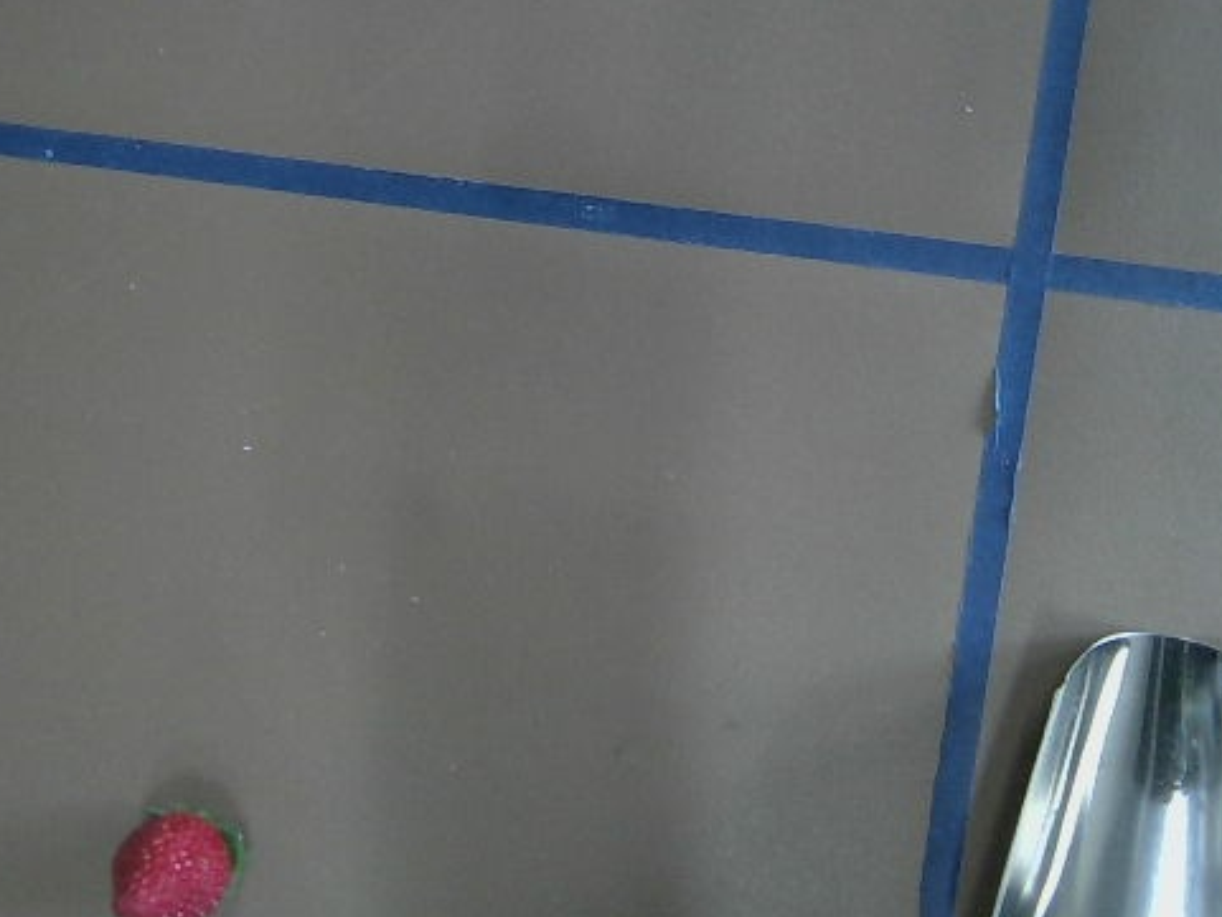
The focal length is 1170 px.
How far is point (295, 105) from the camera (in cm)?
34.4
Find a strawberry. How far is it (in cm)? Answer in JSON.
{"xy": [179, 862], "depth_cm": 32.6}
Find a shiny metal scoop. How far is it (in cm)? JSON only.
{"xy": [1182, 829], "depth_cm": 31.3}
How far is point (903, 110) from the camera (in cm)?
32.7
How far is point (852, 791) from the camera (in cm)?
33.0
